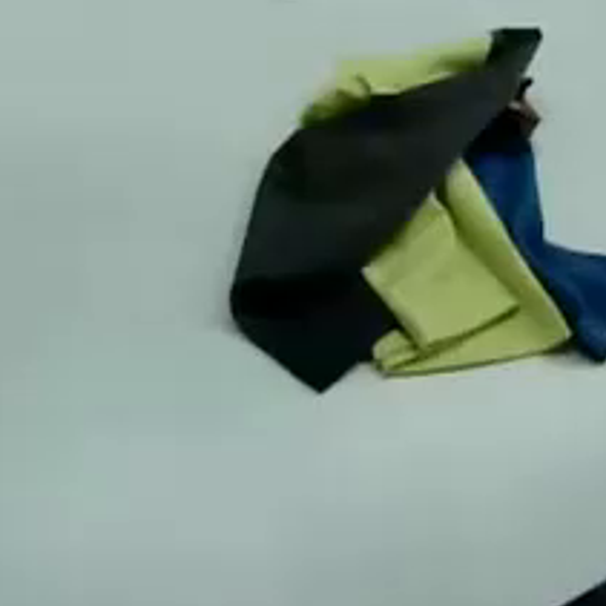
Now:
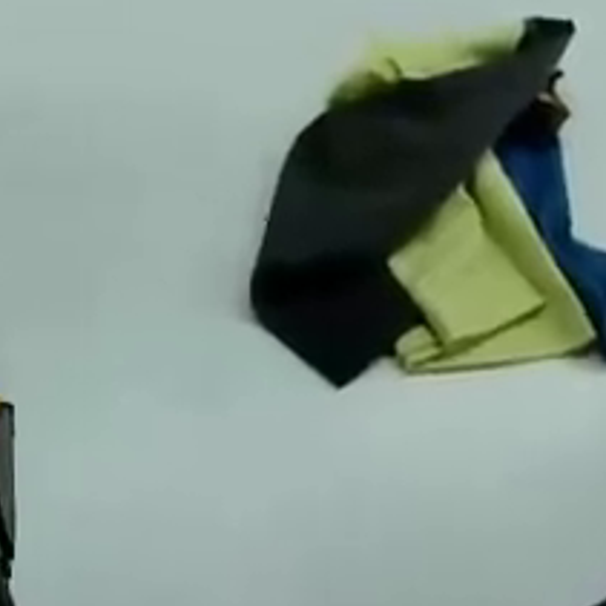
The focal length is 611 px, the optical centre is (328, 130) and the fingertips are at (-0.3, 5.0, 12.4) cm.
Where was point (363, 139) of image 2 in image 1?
[335, 154]
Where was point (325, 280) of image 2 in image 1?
[302, 291]
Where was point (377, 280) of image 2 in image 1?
[353, 288]
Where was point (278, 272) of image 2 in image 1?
[256, 285]
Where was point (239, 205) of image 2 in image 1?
[217, 224]
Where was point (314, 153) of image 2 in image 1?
[289, 170]
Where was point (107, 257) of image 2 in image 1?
[90, 278]
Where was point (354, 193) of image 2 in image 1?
[329, 207]
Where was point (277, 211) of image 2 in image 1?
[253, 227]
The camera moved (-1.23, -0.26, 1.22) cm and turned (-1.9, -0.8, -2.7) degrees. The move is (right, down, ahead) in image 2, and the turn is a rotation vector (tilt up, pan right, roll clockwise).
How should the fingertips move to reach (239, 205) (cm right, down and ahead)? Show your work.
Match in image 1: (217, 224)
Lens distortion: too large to triangulate
Estimated depth ≈ 35.2 cm
Right of the camera = (x - centre x) × depth / focal length = (239 - 328) × 35.2 / 611 = -5.1 cm
Down from the camera = (y - centre y) × depth / focal length = (205 - 130) × 35.2 / 611 = 4.3 cm
From the fingertips = (right, down, depth) - fingertips = (-5.1, 4.3, 35.2) - (-0.3, 5.0, 12.4) = (-4.8, -0.7, 22.8) cm
Is that point where the fingertips would close? no
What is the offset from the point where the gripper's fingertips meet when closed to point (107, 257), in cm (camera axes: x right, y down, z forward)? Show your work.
Match in image 1: (90, 278)
Lens distortion: too large to triangulate
Estimated depth ≈ 30.5 cm
Right of the camera ≈ -11.7 cm
Down from the camera ≈ 6.7 cm
From the fingertips = (right, down, depth) - fingertips = (-11.7, 6.7, 30.5) - (-0.3, 5.0, 12.4) = (-11.4, 1.7, 18.1) cm
Is that point where the fingertips would close? no
